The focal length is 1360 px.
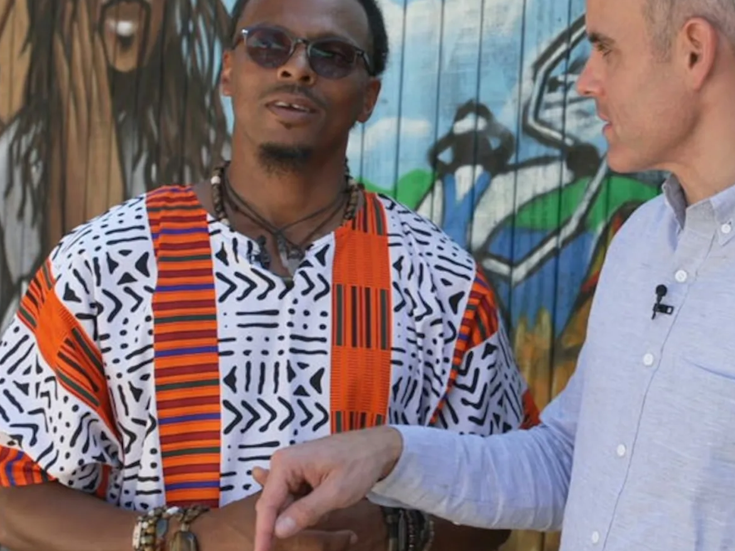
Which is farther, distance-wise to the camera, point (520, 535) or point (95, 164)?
point (95, 164)

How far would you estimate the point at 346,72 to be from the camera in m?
2.24

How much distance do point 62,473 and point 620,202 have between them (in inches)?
50.2

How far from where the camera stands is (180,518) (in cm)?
204

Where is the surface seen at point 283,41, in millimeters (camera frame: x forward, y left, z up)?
(2228, 135, 380)

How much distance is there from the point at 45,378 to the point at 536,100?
4.45 feet

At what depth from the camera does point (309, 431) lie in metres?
2.15

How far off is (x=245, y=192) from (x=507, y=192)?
101 centimetres

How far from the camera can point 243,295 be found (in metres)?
2.17

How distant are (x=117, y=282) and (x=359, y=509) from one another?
1.68ft

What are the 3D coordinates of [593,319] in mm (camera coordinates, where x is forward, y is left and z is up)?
(1850, -311, -60)

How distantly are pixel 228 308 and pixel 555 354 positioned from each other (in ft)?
3.48

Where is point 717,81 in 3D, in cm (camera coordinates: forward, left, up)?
(157, -41, 23)

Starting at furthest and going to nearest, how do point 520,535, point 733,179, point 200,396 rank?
point 520,535 > point 200,396 > point 733,179

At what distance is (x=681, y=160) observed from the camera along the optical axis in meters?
1.63

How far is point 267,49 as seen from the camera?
2228 mm

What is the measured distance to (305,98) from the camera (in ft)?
7.22

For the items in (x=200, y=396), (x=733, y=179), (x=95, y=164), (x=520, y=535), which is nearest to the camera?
(x=733, y=179)

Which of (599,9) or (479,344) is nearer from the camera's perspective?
(599,9)

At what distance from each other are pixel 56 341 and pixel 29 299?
0.12 metres

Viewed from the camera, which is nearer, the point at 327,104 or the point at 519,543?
the point at 327,104

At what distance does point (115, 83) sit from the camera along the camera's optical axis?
454 centimetres

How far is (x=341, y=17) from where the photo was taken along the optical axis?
2253mm
